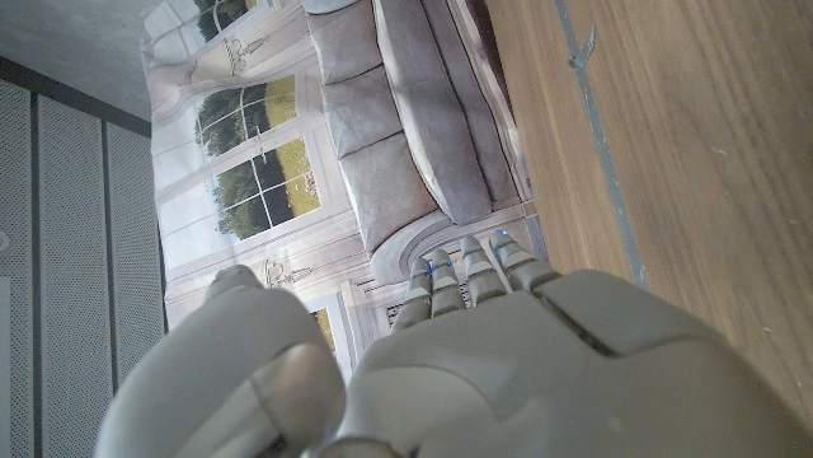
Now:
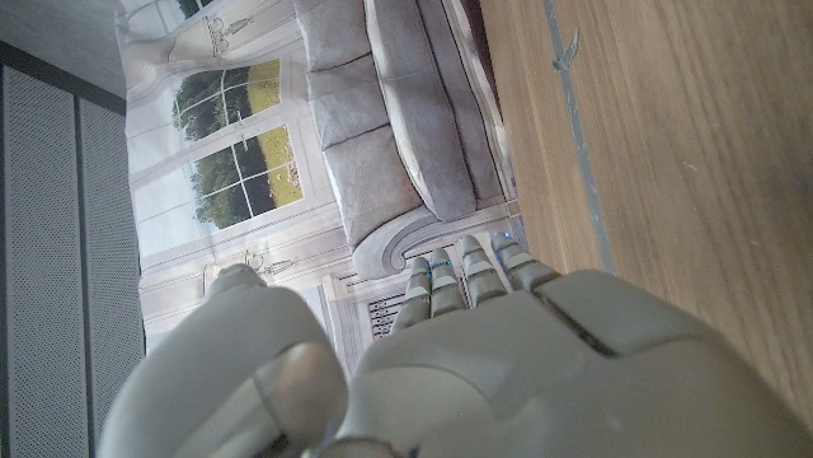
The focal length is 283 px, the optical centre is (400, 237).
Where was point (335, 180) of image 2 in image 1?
[352, 187]
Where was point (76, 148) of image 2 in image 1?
[104, 168]
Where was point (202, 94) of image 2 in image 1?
[223, 111]
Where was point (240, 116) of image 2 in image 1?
[259, 130]
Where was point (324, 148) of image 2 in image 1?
[340, 157]
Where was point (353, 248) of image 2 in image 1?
[370, 254]
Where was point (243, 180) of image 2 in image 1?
[262, 191]
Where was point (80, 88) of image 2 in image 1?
[107, 113]
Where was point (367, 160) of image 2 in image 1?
[382, 168]
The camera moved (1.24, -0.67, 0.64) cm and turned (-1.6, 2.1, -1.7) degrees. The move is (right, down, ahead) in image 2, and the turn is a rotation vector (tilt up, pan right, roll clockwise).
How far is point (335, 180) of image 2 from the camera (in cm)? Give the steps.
Match in image 1: (352, 187)
Lens distortion: small
With the camera's turn undone = (352, 187) rotated by (1.6, -2.1, 1.7) degrees = (343, 177)
Disparity in x = 343 - 335 = 8 px, too small to triangulate
Depth by eye ≈ 57.6 cm
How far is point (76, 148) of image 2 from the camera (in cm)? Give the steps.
Match in image 1: (104, 168)
Lens distortion: small
With the camera's turn undone = (104, 168) rotated by (1.6, -2.1, 1.7) degrees = (81, 147)
Disparity in x = 81 - 76 = 5 px, too small to triangulate
Depth by eye ≈ 115.9 cm
